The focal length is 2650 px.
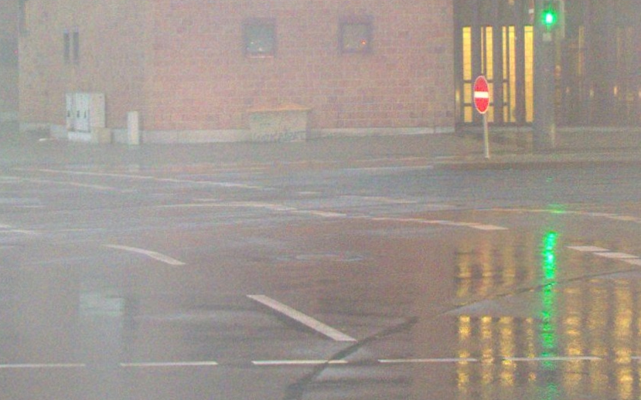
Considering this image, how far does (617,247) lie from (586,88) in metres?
42.8

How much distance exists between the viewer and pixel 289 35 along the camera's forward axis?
6681 centimetres

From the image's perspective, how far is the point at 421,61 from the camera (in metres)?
66.6

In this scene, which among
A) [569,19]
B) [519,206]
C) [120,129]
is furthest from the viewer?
[120,129]

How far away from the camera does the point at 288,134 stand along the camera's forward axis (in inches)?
2574

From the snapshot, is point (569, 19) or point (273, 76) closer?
point (569, 19)

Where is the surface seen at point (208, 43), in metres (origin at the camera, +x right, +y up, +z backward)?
(-2.82, 3.92, -66.63)

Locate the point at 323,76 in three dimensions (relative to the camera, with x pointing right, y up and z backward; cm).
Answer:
(7, 307, -6667)

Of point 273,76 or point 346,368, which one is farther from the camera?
point 273,76

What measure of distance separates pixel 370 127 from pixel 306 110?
7.31ft

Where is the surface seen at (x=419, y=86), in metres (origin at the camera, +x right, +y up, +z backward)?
(2.48, 2.84, -66.69)

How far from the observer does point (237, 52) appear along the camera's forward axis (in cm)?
6663

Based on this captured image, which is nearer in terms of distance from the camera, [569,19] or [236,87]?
[569,19]

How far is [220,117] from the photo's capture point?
2627 inches

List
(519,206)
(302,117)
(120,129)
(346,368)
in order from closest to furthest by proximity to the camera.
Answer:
(346,368), (519,206), (302,117), (120,129)

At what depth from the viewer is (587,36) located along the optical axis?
58.9 meters

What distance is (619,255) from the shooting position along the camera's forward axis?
22405 millimetres

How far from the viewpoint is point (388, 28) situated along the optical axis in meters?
67.9

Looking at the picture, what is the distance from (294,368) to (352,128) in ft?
172

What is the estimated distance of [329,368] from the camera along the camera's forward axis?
14.2 meters

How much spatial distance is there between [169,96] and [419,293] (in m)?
7.98

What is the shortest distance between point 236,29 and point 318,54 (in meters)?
2.17

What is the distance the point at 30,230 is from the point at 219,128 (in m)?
39.2
